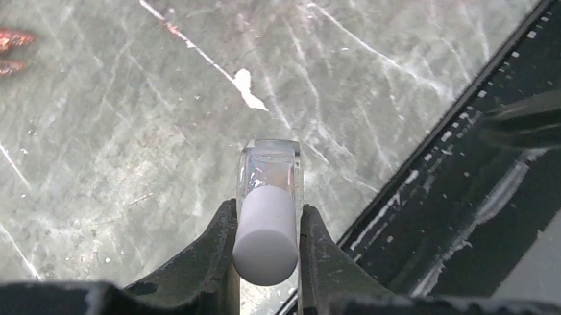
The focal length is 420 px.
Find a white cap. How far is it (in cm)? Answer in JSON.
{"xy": [265, 250], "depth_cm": 9.8}
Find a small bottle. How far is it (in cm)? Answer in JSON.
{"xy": [270, 176], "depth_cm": 12.7}
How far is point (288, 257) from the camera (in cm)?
9.8
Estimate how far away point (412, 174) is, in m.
0.312
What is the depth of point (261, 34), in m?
0.286
